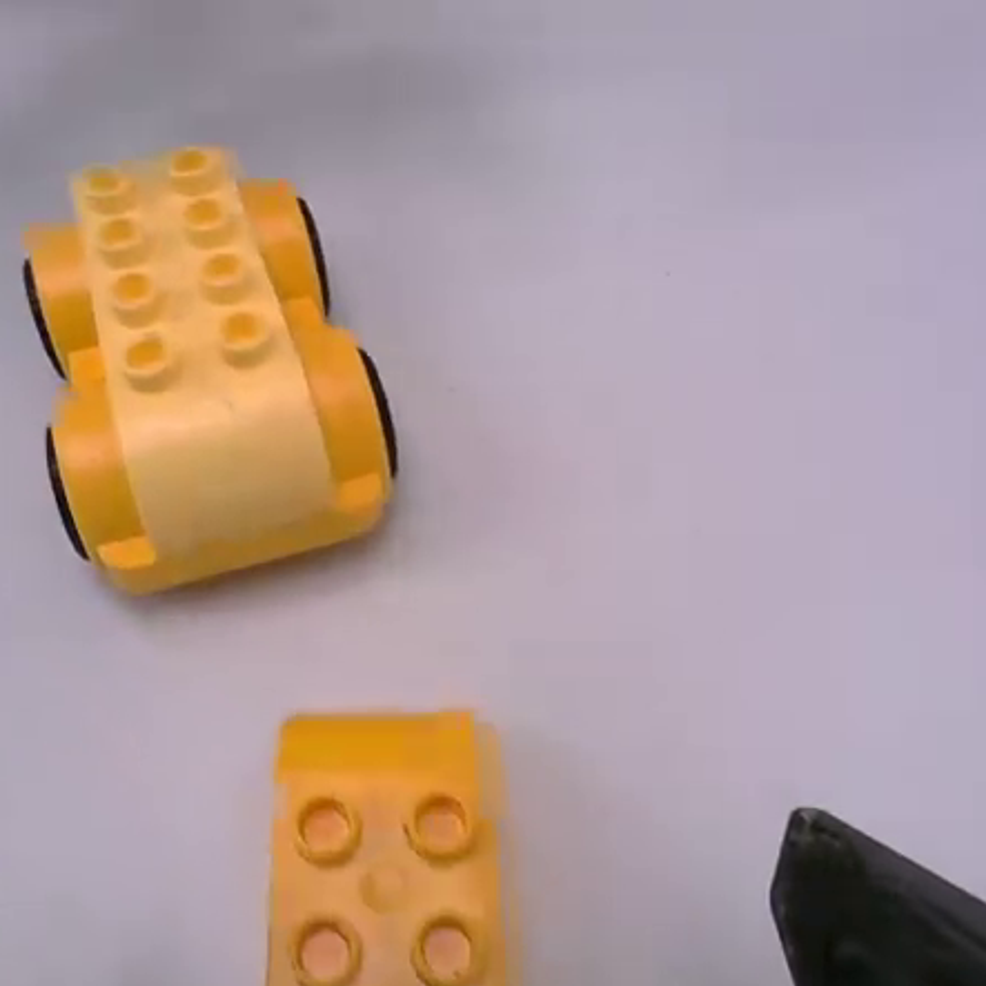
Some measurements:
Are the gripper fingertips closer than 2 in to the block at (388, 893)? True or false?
true
